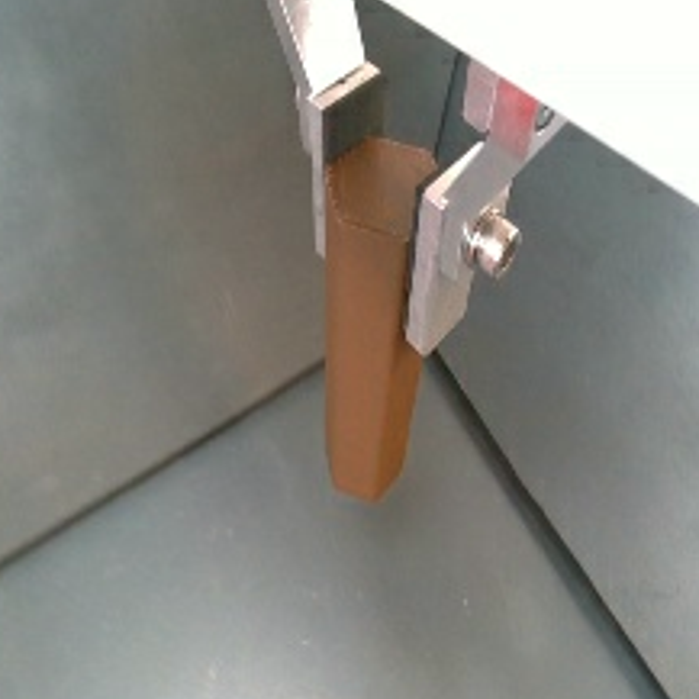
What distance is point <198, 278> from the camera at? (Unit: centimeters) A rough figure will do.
It's 27 cm away.

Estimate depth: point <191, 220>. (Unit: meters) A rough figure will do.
Its depth is about 0.27 m.

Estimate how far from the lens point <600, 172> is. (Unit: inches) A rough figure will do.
That's 10 in.

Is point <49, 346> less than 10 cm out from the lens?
Nope

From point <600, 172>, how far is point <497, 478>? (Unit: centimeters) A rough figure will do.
That's roughly 13 cm.

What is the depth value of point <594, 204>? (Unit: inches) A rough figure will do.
10 in from the camera.

